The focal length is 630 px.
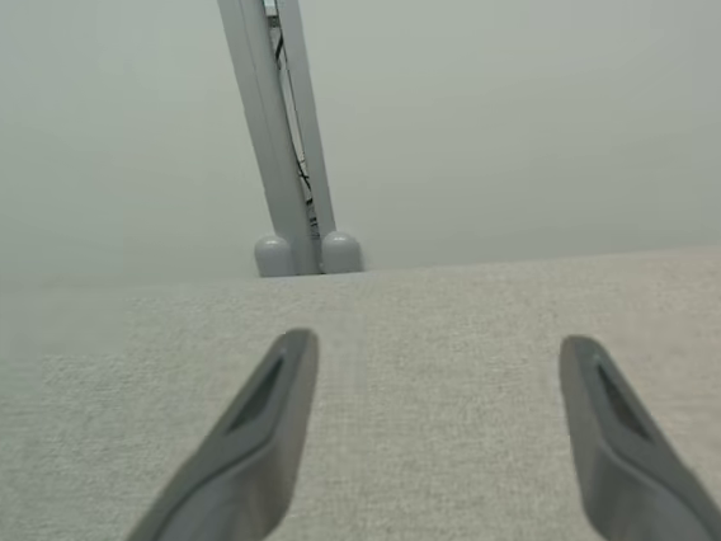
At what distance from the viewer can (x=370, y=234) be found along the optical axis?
2.122 feet

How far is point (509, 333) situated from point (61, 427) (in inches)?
7.58

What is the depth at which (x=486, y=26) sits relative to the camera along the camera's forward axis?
20.90 inches

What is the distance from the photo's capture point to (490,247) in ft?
2.089

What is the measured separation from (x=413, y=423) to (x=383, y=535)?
52mm

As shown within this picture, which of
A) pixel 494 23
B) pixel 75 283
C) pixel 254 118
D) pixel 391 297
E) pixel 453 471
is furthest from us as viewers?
pixel 75 283

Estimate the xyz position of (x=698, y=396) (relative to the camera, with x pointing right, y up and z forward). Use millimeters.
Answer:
(132, -49, 227)

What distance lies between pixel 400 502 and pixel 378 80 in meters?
0.435

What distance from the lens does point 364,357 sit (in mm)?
278

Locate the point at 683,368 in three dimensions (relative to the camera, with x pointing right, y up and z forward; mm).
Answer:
(134, -40, 243)

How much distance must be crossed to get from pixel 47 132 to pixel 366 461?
52.7 centimetres

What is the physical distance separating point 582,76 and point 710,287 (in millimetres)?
300

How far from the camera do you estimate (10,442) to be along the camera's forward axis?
262 millimetres

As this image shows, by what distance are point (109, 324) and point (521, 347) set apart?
0.209 m

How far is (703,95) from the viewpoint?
52.8 centimetres

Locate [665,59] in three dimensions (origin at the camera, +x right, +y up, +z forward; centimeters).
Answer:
(26.1, 18.3, 51.9)

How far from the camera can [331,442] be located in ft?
0.767

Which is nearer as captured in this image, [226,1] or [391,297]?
[391,297]

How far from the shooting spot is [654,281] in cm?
30.8

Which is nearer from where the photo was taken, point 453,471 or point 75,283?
point 453,471

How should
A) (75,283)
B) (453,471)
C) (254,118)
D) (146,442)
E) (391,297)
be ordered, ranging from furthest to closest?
(75,283) → (254,118) → (391,297) → (146,442) → (453,471)

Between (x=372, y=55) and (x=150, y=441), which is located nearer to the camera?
(x=150, y=441)

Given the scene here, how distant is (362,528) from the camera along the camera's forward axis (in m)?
0.198
